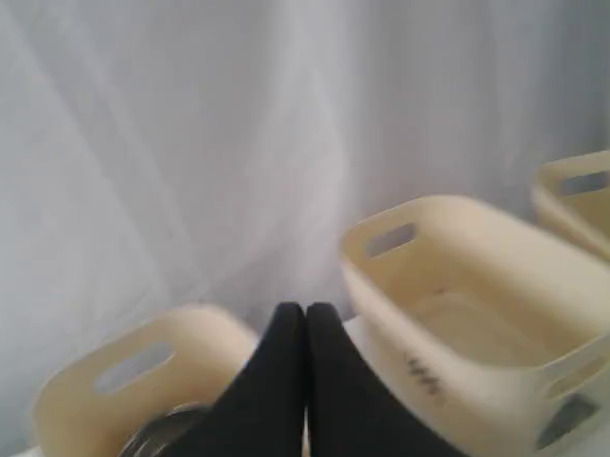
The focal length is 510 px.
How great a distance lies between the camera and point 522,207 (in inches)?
29.00

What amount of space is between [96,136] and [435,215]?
36.5 cm

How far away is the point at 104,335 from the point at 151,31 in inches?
13.26

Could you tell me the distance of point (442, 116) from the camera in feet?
1.994

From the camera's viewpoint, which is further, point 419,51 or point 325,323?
point 419,51

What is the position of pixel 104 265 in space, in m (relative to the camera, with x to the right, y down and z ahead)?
(-0.212, 0.038, 0.547)

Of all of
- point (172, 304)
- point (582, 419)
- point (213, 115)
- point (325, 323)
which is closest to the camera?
point (325, 323)

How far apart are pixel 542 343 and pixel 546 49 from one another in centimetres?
34.5

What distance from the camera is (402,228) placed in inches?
23.54

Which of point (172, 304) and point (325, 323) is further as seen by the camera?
point (172, 304)

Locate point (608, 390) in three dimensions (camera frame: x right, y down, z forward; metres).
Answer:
(0.244, 0.130, 0.430)

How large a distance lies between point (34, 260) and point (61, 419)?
0.574 feet

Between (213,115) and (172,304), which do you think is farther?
(172,304)

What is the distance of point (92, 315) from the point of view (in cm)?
57.1

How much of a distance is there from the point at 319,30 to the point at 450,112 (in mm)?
197

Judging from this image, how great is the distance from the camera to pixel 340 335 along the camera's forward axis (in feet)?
0.326

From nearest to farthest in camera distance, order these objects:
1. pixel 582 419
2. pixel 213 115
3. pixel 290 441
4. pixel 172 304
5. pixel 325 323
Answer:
1. pixel 290 441
2. pixel 325 323
3. pixel 582 419
4. pixel 213 115
5. pixel 172 304

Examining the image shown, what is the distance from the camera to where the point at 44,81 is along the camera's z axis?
1.462ft

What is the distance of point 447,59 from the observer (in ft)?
1.876

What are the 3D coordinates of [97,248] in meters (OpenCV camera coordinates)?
(-0.215, 0.020, 0.535)

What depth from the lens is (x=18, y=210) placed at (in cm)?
48.8

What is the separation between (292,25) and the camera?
19.57 inches

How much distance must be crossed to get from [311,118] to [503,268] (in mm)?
261
